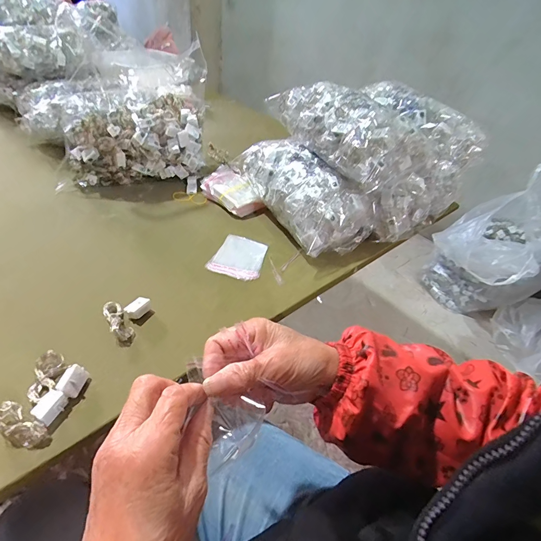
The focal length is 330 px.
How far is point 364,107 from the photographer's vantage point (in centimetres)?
49.9

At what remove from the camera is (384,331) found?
3.858 ft

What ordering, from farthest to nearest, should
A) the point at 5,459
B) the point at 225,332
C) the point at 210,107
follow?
1. the point at 210,107
2. the point at 5,459
3. the point at 225,332

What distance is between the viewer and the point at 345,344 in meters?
0.297

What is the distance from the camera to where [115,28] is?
1.468m

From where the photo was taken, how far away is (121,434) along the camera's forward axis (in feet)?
0.617

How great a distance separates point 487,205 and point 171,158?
1105 millimetres

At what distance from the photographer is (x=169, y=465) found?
0.179 meters

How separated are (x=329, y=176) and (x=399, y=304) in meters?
0.892

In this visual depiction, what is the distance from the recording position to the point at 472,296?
122.2cm

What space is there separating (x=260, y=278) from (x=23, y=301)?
0.968 feet

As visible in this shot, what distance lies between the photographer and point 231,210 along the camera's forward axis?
1.961 ft

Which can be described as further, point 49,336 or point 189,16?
point 189,16

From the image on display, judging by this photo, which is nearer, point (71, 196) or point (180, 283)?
point (180, 283)

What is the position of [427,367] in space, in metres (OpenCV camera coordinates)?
(0.134, 0.083, 0.282)

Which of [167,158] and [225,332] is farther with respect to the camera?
[167,158]

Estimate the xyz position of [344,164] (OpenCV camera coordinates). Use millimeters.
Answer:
(116, -165, 513)

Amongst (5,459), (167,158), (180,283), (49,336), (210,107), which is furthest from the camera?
(210,107)

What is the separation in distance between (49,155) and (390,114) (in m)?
0.689

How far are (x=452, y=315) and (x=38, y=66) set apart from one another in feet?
4.894

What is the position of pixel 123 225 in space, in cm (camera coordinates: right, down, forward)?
(-24.1, -7.3, 53.8)

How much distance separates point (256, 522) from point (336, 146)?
0.507m

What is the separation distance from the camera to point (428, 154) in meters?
0.521
